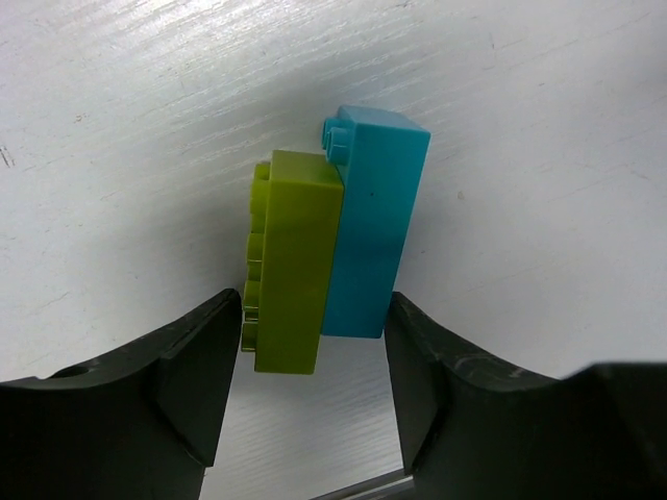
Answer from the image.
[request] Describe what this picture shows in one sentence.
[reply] Two black gripper fingers are on either side of a lime green toy brick and a cyan toy brick joined together, above a pale grey, scuffed surface.
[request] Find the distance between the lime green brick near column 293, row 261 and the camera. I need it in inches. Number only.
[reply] 4.5
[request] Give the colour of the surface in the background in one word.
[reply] Grey
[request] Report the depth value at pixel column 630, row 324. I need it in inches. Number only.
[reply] 7.0
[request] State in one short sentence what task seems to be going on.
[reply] A gripper seems to be grasping or handling two joined toy bricks.
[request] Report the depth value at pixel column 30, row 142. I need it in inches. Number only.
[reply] 4.8
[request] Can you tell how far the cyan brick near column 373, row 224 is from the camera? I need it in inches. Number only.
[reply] 4.3
